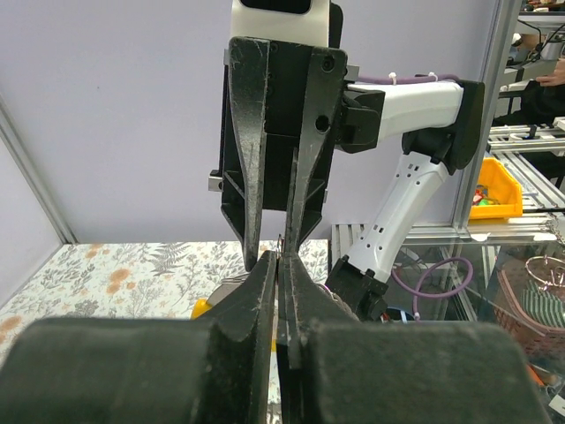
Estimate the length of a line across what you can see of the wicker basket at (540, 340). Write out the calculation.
Physical size: about 17.7 cm
Opposite edges: (499, 273), (550, 357)
Size in pixels = sqrt((550 - 499)^2 + (357 - 273)^2) = 98 px
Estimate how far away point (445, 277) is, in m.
0.69
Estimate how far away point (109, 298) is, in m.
0.73
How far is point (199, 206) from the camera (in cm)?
86.2
